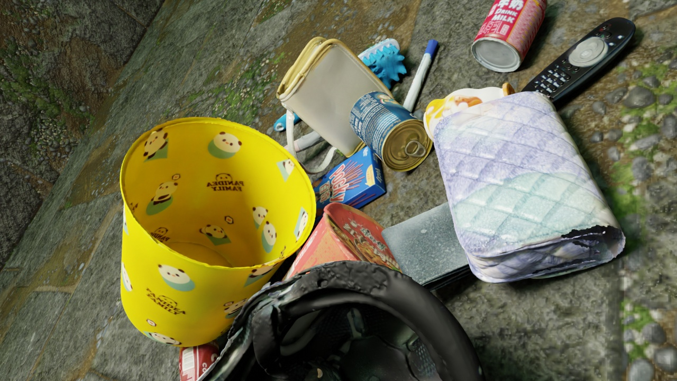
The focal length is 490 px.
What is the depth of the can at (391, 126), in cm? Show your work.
Opposite edges: (360, 97), (422, 161)
True size across the line of sight ≈ 12.4 cm
Size in pixels = √((422 − 360)² + (161 − 97)²) = 89 px
Depth = focal length × true size ÷ size in pixels = 490 × 12.4 ÷ 89 = 68.3 cm
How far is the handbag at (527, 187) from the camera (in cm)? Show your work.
Opposite edges: (503, 96), (551, 277)
True size across the line of sight ≈ 18.6 cm
Size in pixels = √((551 − 503)² + (277 − 96)²) = 187 px
Depth = focal length × true size ÷ size in pixels = 490 × 18.6 ÷ 187 = 48.7 cm
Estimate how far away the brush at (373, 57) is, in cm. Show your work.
Opposite edges: (274, 130), (399, 47)
True size across the line of sight ≈ 26.7 cm
Size in pixels = √((399 − 274)² + (130 − 47)²) = 150 px
Depth = focal length × true size ÷ size in pixels = 490 × 26.7 ÷ 150 = 87.2 cm
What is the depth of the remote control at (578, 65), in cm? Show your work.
Opposite edges: (543, 93), (631, 21)
True size across the line of sight ≈ 12.8 cm
Size in pixels = √((631 − 543)² + (93 − 21)²) = 114 px
Depth = focal length × true size ÷ size in pixels = 490 × 12.8 ÷ 114 = 55.0 cm
